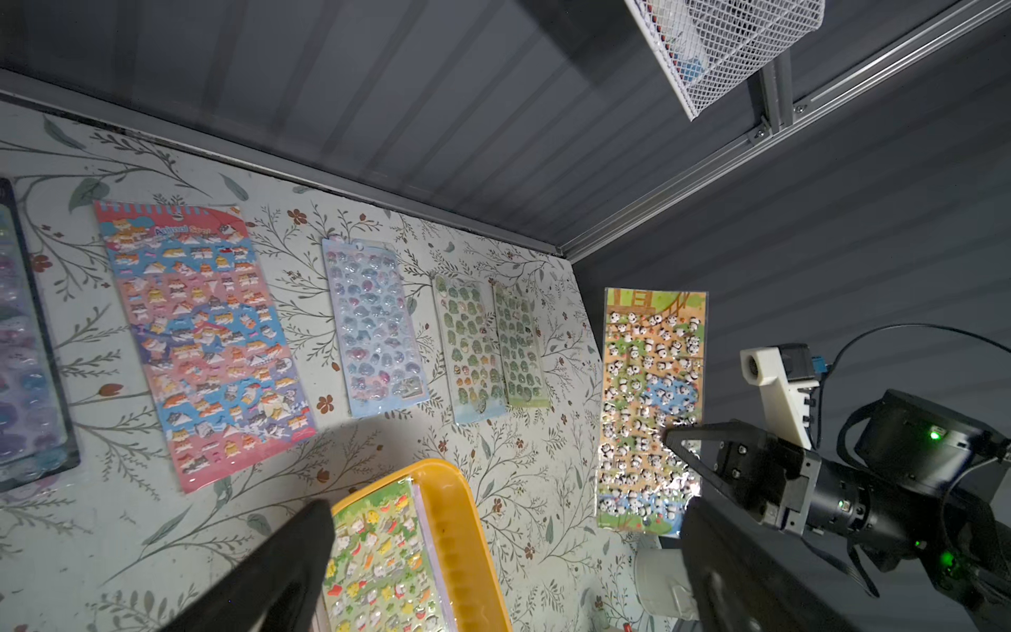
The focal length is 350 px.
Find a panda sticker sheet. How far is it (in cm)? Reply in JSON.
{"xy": [654, 327], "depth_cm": 34.0}
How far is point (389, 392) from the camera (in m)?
0.39
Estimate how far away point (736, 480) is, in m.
0.30
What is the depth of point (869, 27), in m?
0.48
